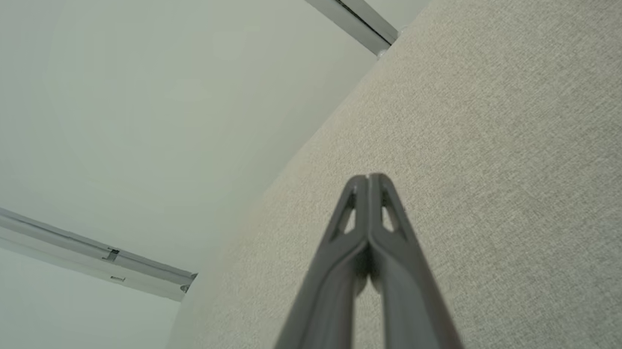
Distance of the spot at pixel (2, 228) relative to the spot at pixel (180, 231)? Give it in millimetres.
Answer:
Approx. 477 millimeters.
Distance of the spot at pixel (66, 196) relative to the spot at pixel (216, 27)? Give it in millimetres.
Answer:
Approx. 683 millimeters.
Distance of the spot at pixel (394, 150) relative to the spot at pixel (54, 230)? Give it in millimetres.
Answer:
Approx. 1228 millimeters.
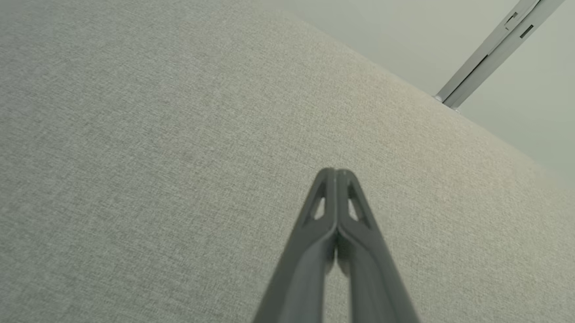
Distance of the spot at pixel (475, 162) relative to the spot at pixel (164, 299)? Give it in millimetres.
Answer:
Approx. 375 millimeters.
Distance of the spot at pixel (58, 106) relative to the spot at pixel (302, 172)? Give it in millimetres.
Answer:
Approx. 176 millimeters.
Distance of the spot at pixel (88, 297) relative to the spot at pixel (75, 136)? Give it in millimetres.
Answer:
Approx. 104 millimeters.
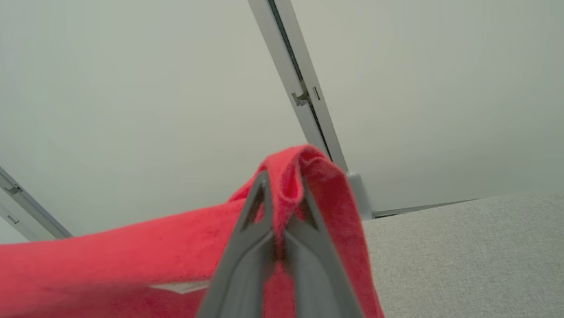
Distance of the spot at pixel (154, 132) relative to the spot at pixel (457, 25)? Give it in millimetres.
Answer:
Approx. 749 millimeters.
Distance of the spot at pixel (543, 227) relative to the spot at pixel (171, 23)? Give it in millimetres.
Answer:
Approx. 763 millimeters.
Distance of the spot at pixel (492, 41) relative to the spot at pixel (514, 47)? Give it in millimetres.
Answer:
Approx. 43 millimeters.
